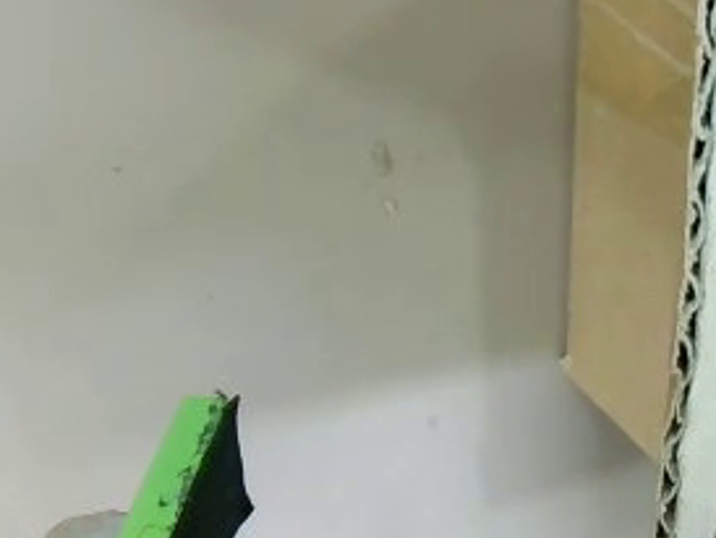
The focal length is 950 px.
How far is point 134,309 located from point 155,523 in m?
0.145

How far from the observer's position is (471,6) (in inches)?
9.92

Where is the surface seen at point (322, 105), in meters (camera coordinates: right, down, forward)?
(-0.010, -0.043, 0.250)

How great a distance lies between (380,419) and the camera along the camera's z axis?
29.6 cm

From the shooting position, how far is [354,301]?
0.276 m

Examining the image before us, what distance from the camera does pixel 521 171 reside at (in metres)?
0.277

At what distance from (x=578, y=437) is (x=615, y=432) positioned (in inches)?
0.61

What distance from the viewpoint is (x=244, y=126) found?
0.807 ft

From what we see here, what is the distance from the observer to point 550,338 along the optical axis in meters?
0.305

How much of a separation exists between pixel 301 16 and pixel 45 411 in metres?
0.131

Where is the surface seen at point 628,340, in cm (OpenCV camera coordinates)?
(7.7, 2.1, 26.2)

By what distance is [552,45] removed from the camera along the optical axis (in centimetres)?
26.4

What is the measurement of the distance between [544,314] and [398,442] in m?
0.062

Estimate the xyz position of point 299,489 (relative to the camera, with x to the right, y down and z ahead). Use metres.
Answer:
(-0.019, 0.070, 0.297)

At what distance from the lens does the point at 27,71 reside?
22.3 centimetres

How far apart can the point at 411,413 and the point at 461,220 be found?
6.6cm

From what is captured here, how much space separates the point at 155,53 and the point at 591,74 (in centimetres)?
12.0

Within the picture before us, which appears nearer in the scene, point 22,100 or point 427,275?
point 22,100

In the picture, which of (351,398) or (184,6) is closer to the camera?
(184,6)

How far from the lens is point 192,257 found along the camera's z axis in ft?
0.838

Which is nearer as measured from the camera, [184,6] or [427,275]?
[184,6]
